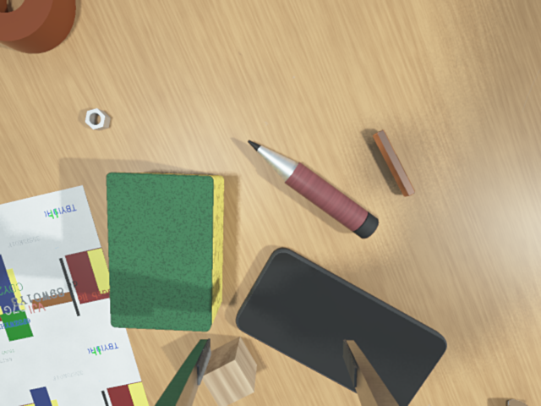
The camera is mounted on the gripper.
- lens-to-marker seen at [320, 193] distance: 182mm
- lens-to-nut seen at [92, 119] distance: 194mm
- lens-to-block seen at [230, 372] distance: 187mm
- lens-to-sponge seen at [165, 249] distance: 166mm
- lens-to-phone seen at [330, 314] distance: 201mm
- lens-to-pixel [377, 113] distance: 193mm
